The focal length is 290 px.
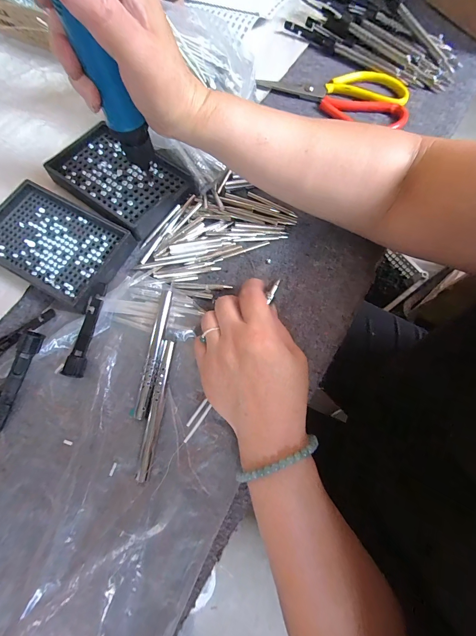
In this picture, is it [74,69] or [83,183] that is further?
[83,183]

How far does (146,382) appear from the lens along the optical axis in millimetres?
244

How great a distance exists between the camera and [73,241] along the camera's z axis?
0.279 meters

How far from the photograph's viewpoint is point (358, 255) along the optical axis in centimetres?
29.7

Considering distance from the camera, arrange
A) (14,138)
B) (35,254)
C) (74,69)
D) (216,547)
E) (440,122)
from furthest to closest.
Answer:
(440,122) → (14,138) → (35,254) → (216,547) → (74,69)

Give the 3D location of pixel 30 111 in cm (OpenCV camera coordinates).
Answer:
(-26.5, -26.4, 34.3)

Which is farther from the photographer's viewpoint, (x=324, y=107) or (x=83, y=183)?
(x=324, y=107)

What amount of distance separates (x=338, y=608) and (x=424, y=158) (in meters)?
0.329

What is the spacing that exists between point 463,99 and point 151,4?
0.429 m

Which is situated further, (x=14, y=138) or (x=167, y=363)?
(x=14, y=138)

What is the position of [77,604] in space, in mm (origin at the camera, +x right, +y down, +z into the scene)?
(-107, 189, 203)

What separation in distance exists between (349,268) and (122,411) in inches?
10.00

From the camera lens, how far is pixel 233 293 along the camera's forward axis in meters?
0.281

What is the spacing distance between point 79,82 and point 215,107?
9.3 centimetres

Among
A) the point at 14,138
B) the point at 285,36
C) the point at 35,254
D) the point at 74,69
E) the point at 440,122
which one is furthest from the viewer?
the point at 285,36

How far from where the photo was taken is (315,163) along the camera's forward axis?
0.222 m

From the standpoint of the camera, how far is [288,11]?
40.9 cm

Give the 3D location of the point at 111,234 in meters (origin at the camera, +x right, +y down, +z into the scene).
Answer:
(-0.128, -0.085, 0.282)

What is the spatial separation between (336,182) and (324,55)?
0.308m

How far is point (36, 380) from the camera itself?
9.89 inches

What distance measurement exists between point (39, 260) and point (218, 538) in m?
0.288

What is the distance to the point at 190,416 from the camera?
0.823 ft

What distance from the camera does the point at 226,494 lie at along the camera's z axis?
0.235 metres
